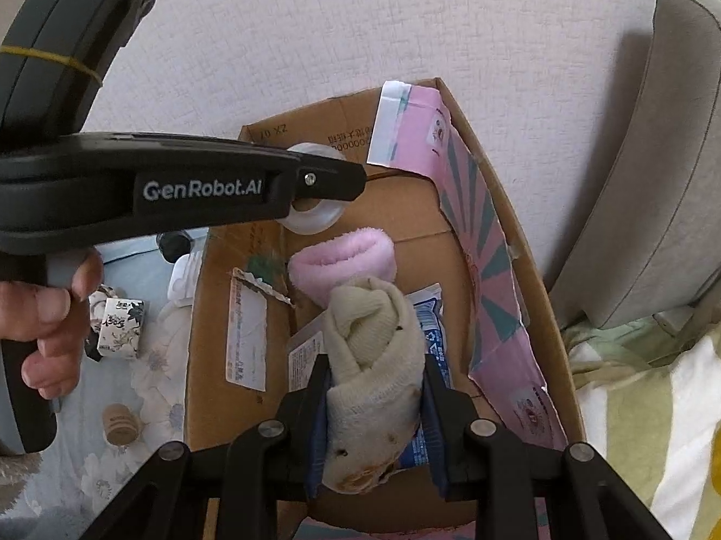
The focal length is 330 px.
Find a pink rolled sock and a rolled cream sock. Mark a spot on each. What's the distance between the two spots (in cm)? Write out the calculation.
Pink rolled sock: pixel (343, 257), depth ≈ 21.8 cm
Rolled cream sock: pixel (373, 344), depth ≈ 10.5 cm
Offset in the image plane ≈ 3.9 cm
Depth offset = 21.8 - 10.5 = 11.3 cm
Total distance = √(offset in the image plane² + depth offset²) = √(3.9² + 11.3²) = 12.0 cm
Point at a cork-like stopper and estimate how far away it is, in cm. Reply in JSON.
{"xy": [120, 424], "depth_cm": 20.8}
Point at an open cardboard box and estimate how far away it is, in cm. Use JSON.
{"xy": [221, 289], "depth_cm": 17.4}
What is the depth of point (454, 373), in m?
0.202
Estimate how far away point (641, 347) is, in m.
0.360
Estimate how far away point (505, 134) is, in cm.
27.8
